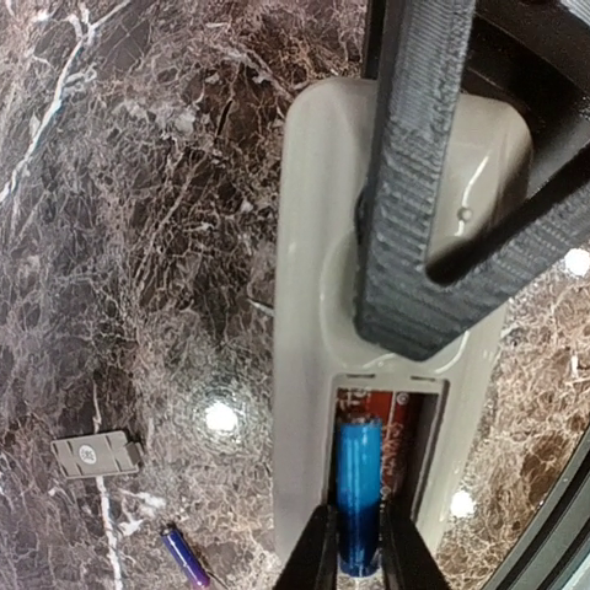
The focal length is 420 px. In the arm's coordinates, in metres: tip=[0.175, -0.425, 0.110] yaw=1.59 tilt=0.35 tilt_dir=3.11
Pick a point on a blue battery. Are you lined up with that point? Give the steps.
Blue battery: pixel (358, 445)
Where the gripper would land: (360, 520)
Gap right in the image ≈ -0.001 m
Gap up in the image ≈ 0.024 m
Image right, in the arm's axes = (cos(yaw), sin(yaw)) = (cos(1.59), sin(1.59)) = (-0.019, 1.000)
Image up, in the arm's axes = (-sin(yaw), cos(yaw)) = (-1.000, -0.019)
Move = gap right × image right + gap up × image up = -0.001 × (-0.019, 1.000) + 0.024 × (-1.000, -0.019) = (-0.024, -0.001) m
New position = tip + move = (0.175, -0.425) + (-0.024, -0.001) = (0.151, -0.426) m
Distance to move = √((-0.024)² + (-0.001)²) = 0.024 m
Lined up (within 0.02 m)? 0.024 ≥ 0.02, so no
